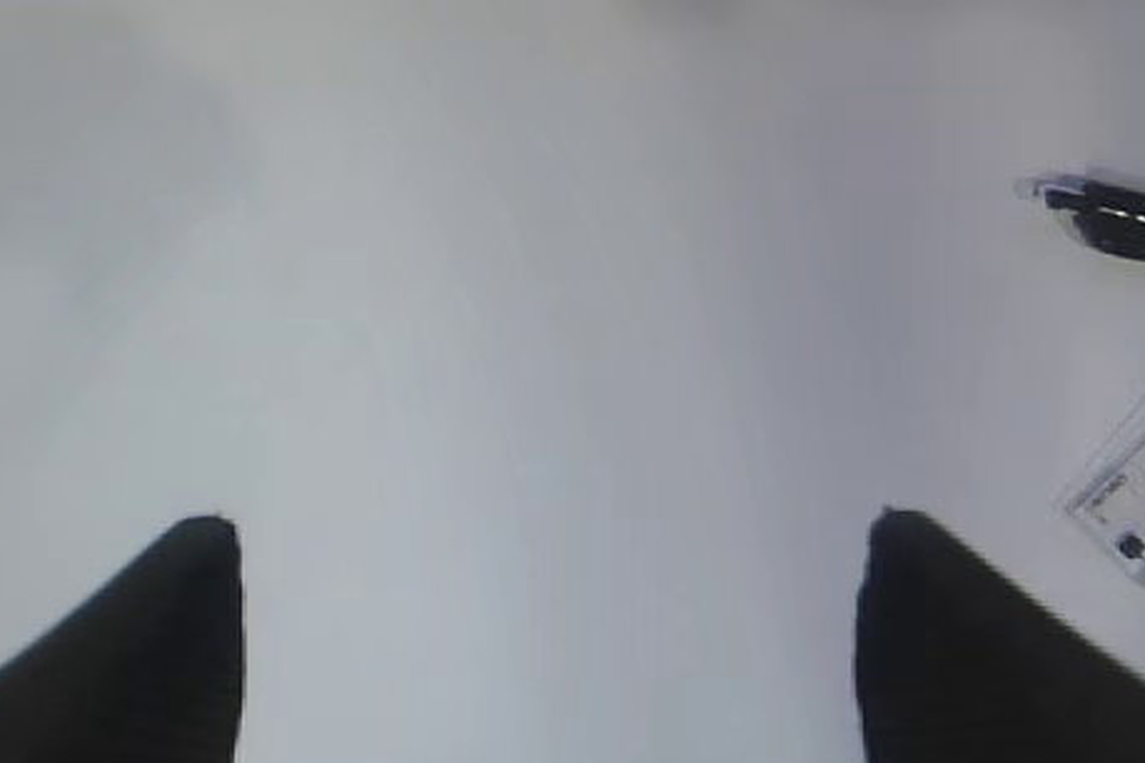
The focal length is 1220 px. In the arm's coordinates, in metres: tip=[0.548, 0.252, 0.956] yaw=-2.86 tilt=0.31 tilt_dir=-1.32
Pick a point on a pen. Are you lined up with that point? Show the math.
Pen: pixel (1133, 225)
Spot straight below the gripper: (533, 365)
Error right in the image ≈ 0.143 m
Error up in the image ≈ 0.035 m
Image right, in the arm's axes = (cos(yaw), sin(yaw)) = (cos(-2.86), sin(-2.86)) = (-0.961, -0.278)
Image up, in the arm's axes = (-sin(yaw), cos(yaw)) = (0.278, -0.961)
Move = error right × image right + error up × image up = 0.143 × (-0.961, -0.278) + 0.035 × (0.278, -0.961) = (-0.128, -0.073) m
Target = tip + move = (0.548, 0.252) + (-0.128, -0.073) = (0.420, 0.179) m
Length of the move = √((-0.128)² + (-0.073)²) = 0.147 m
Lined up (within 0.02 m)? 0.147 ≥ 0.02, so no
